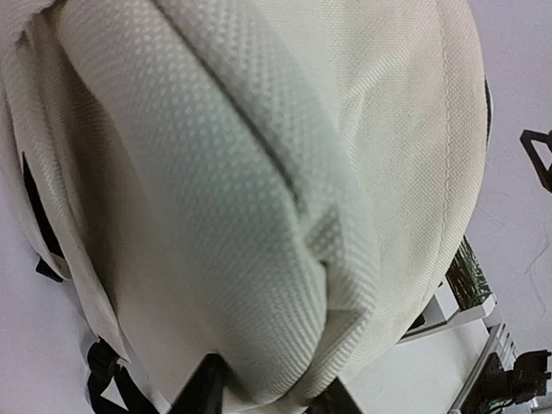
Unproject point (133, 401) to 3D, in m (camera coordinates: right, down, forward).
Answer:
(-0.139, 0.192, 0.260)

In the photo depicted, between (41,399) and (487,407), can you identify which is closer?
(41,399)

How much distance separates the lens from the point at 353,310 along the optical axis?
0.065 metres

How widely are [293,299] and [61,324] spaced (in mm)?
324

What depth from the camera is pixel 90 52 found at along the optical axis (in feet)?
0.167

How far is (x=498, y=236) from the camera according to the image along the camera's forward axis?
60.6 cm

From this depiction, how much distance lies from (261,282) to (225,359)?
0.099 ft

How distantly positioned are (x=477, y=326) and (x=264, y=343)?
2.452 ft

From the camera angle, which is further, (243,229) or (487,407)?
(487,407)

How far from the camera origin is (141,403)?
0.261 m

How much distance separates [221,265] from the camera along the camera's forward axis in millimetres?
63

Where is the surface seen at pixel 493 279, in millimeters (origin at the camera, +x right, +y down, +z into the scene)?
(506, 169, 628)

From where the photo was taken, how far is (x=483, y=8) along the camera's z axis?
495 mm

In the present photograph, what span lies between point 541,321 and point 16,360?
0.932 m

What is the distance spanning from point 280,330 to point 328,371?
0.053 ft

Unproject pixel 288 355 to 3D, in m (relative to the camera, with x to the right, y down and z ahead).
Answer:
(0.003, 0.033, 0.068)

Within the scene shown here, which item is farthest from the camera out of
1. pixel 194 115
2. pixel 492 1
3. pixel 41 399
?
pixel 492 1

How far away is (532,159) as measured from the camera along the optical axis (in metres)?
0.297

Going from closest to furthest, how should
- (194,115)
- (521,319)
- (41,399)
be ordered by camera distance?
(194,115)
(41,399)
(521,319)

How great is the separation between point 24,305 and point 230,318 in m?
0.324

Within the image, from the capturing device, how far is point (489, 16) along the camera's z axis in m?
0.494

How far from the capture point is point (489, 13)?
1.611 feet

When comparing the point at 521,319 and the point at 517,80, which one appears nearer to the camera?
the point at 517,80
